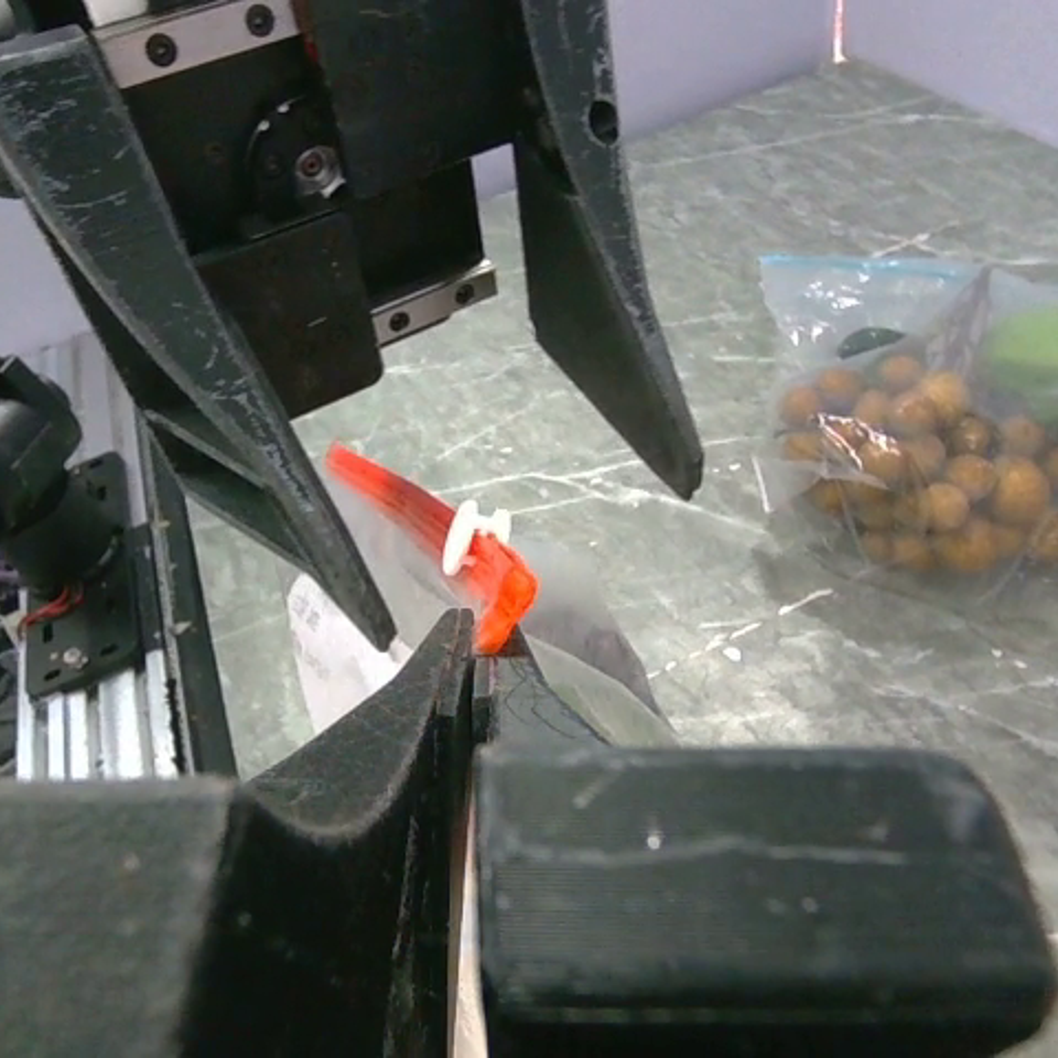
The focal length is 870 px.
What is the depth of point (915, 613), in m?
0.427
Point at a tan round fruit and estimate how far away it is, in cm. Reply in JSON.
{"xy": [1023, 490], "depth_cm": 39.4}
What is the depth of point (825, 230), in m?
0.649
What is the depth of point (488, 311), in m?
0.666
